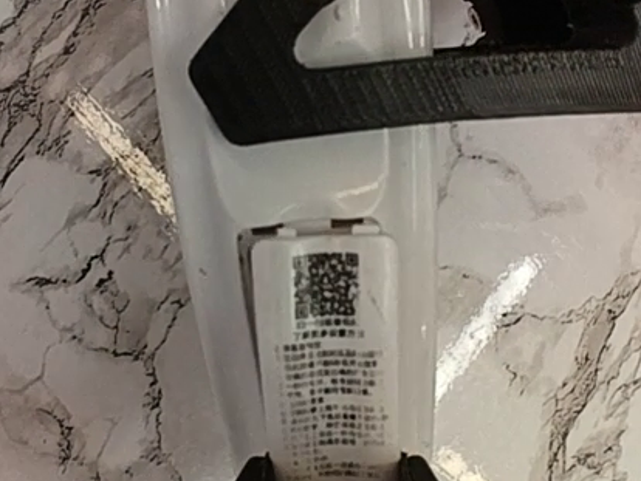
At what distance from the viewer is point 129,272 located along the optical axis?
0.498 ft

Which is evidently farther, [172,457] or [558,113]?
[172,457]

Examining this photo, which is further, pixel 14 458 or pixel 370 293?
pixel 14 458

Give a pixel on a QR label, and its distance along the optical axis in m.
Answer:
(325,368), 0.085 m

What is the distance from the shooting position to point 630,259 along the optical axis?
0.182 meters

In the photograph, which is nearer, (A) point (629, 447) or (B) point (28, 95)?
(B) point (28, 95)

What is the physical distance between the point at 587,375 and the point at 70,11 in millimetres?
228

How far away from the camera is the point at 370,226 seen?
0.280 feet

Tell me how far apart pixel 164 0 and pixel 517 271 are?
14.4 cm

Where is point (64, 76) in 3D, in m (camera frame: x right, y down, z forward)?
(-0.085, -0.053, 0.152)

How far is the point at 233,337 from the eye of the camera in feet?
0.315

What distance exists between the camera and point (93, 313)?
149 mm

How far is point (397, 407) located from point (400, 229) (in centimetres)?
3.1

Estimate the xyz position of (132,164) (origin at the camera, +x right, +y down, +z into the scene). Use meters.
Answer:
(-0.058, -0.023, 0.154)

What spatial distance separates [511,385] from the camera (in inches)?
6.68

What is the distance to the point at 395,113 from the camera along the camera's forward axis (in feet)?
0.235

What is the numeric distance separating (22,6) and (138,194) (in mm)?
83

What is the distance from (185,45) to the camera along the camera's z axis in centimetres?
7.7
